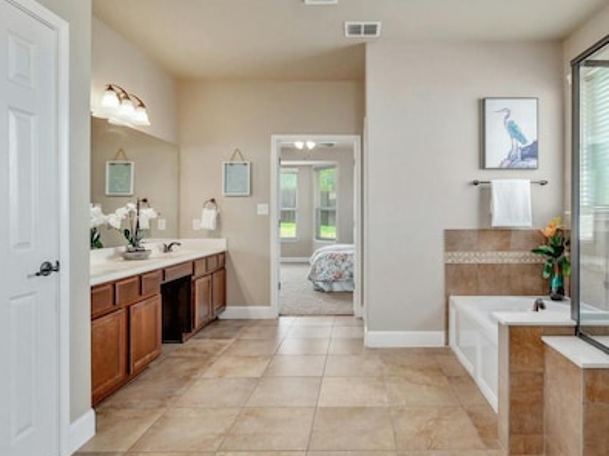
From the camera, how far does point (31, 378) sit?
2040 millimetres

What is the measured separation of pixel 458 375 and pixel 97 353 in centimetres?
241

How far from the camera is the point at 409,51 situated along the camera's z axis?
368 cm

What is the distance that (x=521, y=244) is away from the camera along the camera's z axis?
361 cm

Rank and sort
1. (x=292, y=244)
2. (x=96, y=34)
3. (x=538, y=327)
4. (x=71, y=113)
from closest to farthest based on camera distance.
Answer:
(x=538, y=327) → (x=71, y=113) → (x=96, y=34) → (x=292, y=244)

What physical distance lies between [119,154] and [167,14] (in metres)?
1.24

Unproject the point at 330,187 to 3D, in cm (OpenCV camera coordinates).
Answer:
(67, -96, 998)

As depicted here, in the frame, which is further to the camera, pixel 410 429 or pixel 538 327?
pixel 410 429

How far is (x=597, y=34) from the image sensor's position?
2991mm

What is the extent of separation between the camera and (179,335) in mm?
4171

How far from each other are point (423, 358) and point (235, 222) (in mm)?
2632

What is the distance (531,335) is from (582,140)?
978 mm

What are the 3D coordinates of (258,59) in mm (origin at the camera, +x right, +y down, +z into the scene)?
(-418, -1638, 4220)

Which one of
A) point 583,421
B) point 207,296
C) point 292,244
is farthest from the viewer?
point 292,244

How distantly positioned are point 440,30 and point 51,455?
374 centimetres

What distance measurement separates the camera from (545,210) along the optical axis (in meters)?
3.58

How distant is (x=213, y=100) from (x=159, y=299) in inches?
96.4

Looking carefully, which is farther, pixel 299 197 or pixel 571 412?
pixel 299 197

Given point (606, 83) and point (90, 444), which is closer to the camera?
point (606, 83)

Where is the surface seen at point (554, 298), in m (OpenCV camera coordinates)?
(2.07, 0.58, 3.27)

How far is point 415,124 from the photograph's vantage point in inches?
146

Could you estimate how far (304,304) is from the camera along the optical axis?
568cm

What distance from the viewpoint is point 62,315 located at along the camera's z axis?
86.5 inches
